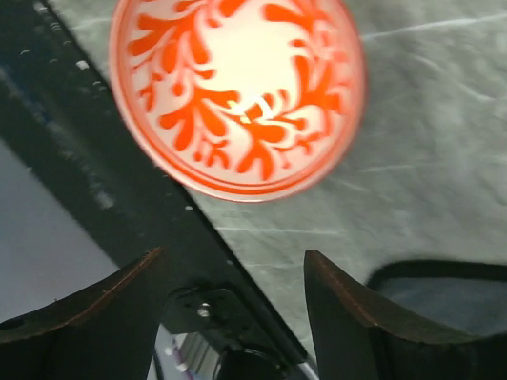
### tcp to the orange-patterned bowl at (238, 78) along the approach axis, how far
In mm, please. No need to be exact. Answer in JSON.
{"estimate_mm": 104}

